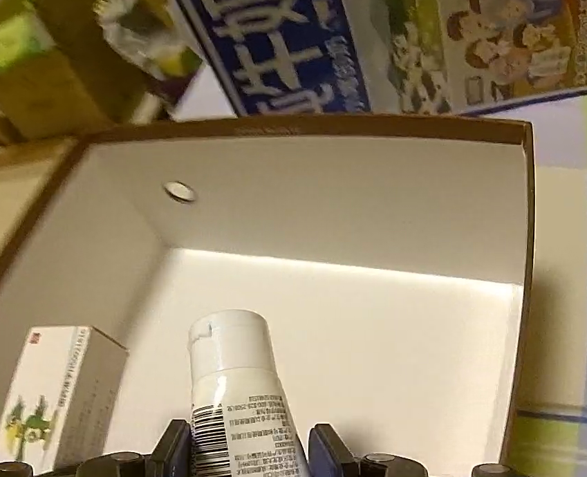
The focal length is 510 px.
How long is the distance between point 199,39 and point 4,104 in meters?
0.946

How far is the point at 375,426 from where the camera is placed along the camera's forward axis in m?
0.246

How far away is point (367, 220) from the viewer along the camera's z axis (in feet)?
0.893

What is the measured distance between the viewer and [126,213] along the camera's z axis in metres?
0.325

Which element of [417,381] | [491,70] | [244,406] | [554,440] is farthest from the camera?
[491,70]

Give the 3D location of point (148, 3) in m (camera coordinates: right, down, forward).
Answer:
(-0.283, -0.492, 0.952)

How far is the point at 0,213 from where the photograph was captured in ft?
3.277

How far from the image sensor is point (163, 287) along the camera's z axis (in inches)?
13.57

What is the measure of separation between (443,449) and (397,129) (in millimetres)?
151

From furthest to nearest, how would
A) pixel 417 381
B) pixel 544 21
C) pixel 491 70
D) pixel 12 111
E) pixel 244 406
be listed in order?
pixel 12 111, pixel 491 70, pixel 544 21, pixel 417 381, pixel 244 406

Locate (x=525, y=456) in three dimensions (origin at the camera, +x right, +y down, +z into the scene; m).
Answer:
(0.116, 0.102, 0.217)

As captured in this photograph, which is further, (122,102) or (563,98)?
(122,102)

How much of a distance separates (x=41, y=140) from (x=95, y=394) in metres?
1.101

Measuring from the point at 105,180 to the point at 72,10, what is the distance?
0.842 metres

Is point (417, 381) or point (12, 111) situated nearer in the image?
point (417, 381)

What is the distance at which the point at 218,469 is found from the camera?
11.9cm

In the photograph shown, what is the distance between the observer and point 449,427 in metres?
0.236

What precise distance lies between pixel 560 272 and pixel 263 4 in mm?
232

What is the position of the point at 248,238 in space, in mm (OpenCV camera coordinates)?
(-28, 0, 324)

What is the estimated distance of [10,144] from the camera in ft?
3.760

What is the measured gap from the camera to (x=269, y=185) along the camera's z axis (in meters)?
0.275

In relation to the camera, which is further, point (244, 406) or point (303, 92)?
point (303, 92)

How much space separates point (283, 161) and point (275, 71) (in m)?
0.098
